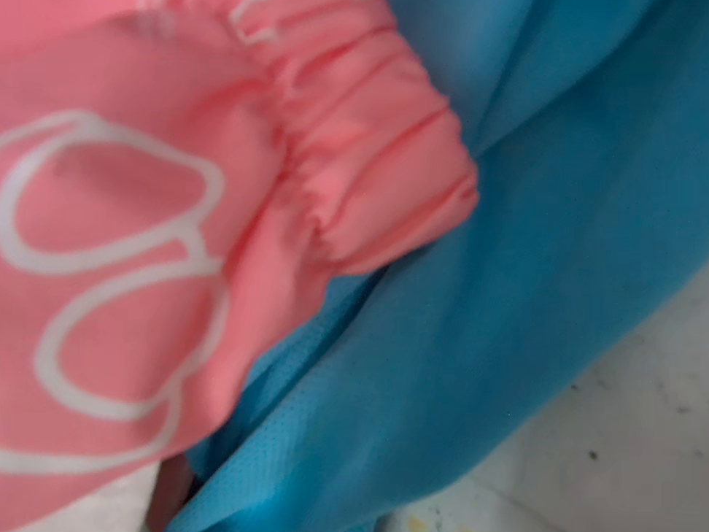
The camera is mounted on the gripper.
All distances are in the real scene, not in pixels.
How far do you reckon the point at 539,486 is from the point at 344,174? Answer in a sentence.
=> The point at 344,174 lies at a distance from the point at 539,486 of about 7.6 centimeters.
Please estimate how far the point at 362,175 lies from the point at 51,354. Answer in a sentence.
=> Going straight from the point at 362,175 to the point at 51,354 covers 4.1 centimeters.
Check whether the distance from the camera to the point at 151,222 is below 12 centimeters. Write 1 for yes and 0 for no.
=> 1
